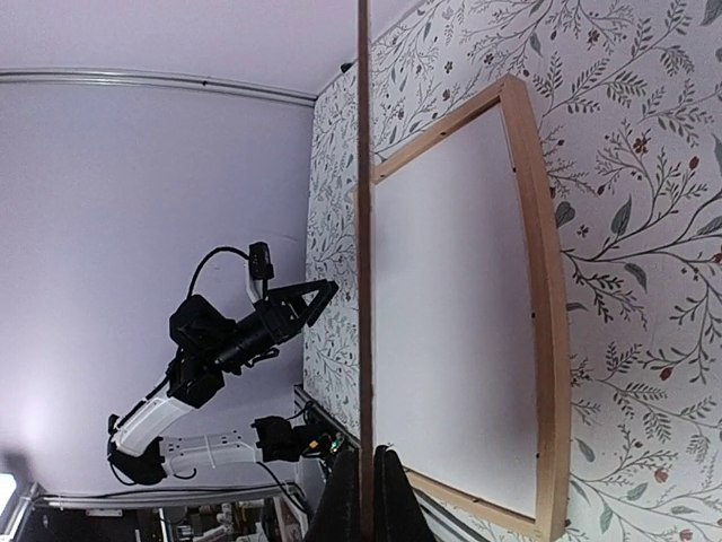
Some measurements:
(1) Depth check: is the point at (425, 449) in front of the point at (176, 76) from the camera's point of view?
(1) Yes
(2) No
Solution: (1) Yes
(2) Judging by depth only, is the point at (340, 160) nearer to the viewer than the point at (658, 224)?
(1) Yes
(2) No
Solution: (2) No
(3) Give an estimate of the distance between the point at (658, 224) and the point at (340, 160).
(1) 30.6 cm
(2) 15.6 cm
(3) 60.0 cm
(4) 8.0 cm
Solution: (3) 60.0 cm
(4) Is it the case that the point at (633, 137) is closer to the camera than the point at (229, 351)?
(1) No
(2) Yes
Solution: (2) Yes
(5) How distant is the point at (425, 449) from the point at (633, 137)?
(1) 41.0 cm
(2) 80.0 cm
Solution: (1) 41.0 cm
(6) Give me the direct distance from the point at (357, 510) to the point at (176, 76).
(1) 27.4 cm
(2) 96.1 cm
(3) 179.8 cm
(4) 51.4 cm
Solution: (2) 96.1 cm
